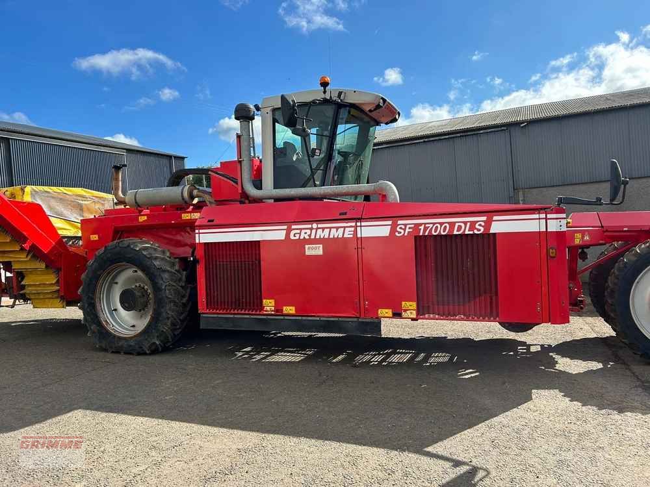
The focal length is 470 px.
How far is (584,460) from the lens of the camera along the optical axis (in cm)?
268

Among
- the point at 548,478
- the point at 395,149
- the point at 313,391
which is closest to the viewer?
the point at 548,478

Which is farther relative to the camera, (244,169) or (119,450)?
(244,169)

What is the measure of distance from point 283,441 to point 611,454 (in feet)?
6.48

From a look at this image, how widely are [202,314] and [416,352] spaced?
242 centimetres

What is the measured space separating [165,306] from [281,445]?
8.96 feet

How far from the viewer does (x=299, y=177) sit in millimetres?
5332

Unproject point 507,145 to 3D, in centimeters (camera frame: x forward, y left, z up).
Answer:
(1443, -565, 303)

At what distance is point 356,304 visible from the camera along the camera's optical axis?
4512 mm

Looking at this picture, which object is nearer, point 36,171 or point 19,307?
point 19,307

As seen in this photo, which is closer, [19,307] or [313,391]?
[313,391]

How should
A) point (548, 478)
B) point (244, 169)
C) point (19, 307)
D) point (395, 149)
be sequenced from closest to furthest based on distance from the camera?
point (548, 478) → point (244, 169) → point (19, 307) → point (395, 149)

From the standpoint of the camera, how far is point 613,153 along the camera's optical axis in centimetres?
1342

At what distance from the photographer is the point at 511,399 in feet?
12.1

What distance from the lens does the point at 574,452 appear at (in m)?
2.78

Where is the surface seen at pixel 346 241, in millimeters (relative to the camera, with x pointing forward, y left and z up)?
(4531, -206, 16)

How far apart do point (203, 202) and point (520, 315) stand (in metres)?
4.03

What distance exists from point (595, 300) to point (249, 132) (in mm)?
4632

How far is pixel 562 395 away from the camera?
3.73 m

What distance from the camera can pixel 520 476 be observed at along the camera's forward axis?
99.4 inches

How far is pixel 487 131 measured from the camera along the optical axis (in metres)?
14.6

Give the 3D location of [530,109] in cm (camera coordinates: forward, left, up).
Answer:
(1673, -739, 482)

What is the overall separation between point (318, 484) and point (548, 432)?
63.1 inches
